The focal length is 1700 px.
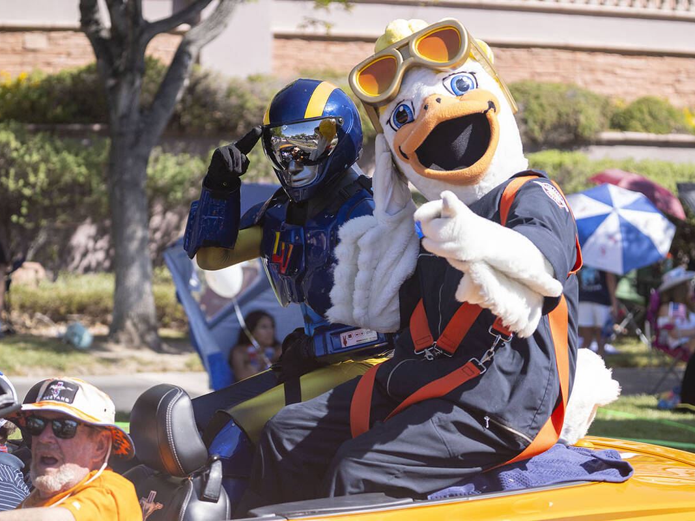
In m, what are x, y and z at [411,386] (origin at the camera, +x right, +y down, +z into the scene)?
(0.17, 0.34, 4.59)

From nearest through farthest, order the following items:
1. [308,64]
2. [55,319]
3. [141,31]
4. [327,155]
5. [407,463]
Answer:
1. [407,463]
2. [327,155]
3. [141,31]
4. [55,319]
5. [308,64]

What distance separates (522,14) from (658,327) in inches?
668

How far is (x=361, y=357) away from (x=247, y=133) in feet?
2.75

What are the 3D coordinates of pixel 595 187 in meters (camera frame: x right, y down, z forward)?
(2.60, -0.76, 17.87)

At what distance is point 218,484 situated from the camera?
444 cm

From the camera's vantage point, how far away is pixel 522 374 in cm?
435

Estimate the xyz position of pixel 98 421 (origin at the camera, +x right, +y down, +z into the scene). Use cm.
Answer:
(-59, 38, 401)

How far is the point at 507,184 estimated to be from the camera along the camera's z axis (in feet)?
14.8

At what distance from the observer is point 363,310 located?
5.12 meters

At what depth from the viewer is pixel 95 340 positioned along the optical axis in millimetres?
18613

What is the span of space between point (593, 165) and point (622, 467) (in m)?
20.7

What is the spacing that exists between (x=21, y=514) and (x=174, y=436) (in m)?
0.69

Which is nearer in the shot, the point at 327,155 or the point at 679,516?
the point at 679,516

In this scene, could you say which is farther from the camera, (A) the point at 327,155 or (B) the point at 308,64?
(B) the point at 308,64

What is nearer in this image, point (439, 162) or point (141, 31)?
point (439, 162)

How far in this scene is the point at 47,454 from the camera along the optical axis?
13.0ft

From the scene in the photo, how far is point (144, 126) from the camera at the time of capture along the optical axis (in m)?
17.7

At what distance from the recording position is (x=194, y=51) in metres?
17.9

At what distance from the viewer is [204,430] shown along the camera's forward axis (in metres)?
5.40

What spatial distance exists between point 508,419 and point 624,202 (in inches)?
508

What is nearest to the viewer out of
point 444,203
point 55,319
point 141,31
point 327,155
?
point 444,203

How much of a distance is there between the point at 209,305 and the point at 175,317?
7447 millimetres
